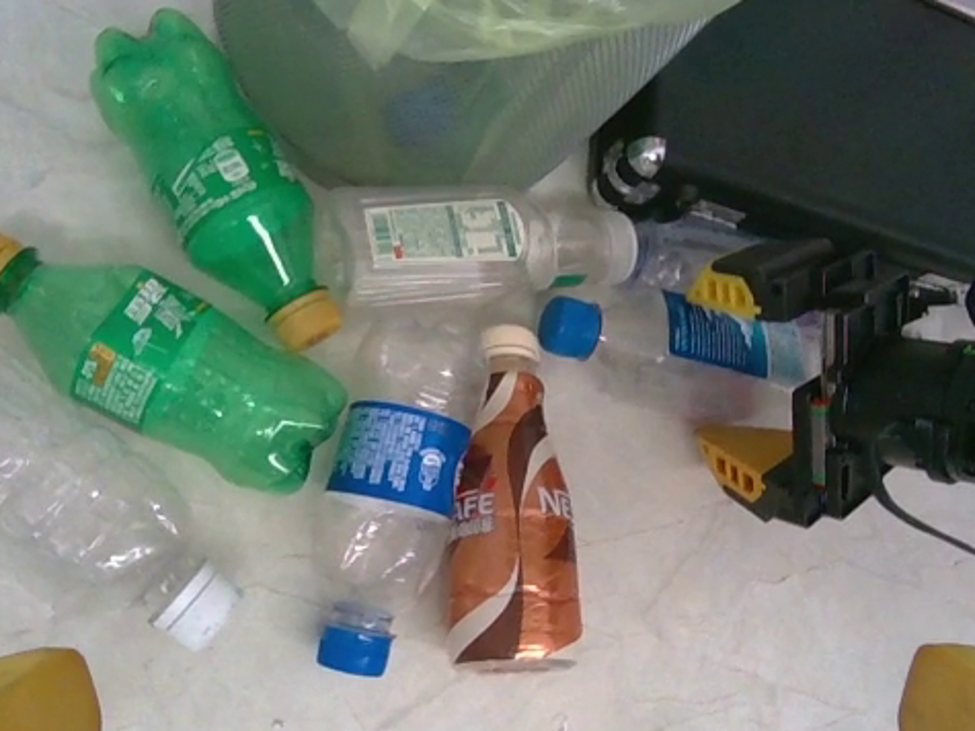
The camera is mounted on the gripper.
If you rescaled a life-size picture of the yellow-capped green bottle at (x=130, y=343) to the real size of the white cap at (x=204, y=604), would it get smaller? -> yes
Which direction should a lid resting on the blue cap at (x=569, y=321) be shifted in the image to cover the yellow-capped green bottle at (x=130, y=343) instead, left or right? -> left
If you stood facing the lens, would the yellow-capped green bottle at (x=130, y=343) be on your right compared to the blue cap at (x=569, y=321)? -> yes
If one were laid flat on top of the other, which could end up completely hidden from above, the white cap at (x=204, y=604) or the yellow-capped green bottle at (x=130, y=343)? -> the white cap
After mirroring the image left-to-right, is the white cap at (x=204, y=604) on the left or right side? -> right
